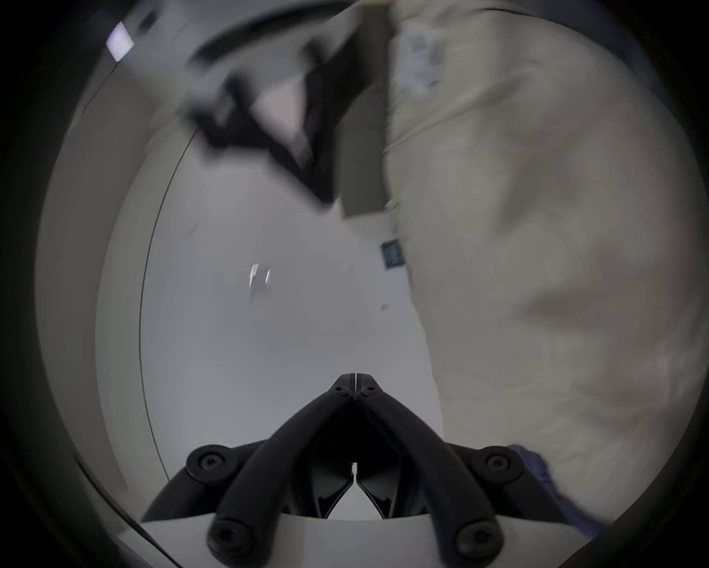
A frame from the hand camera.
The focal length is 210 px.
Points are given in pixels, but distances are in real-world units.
1. Could you work out the distance between the spot at (267, 322) and the spot at (452, 269)? Tell me briefly.
Looks like 118.2cm.
2. Between the spot at (452, 269) and the spot at (467, 199), which is at greater depth? Tell me briefly.
Looks like the spot at (452, 269).
3. Report the depth value at the spot at (267, 322). Tell me briefly.
It's about 128.2cm away.
4. Estimate depth: the spot at (237, 257). Tell me briefly.
It's roughly 143.1cm from the lens.
5. Guess how far the spot at (313, 384) is from the lens. Tell me briefly.
About 113.7cm.
6. What distance separates the spot at (417, 176) from the camera? Tell me briefly.
48.2cm.
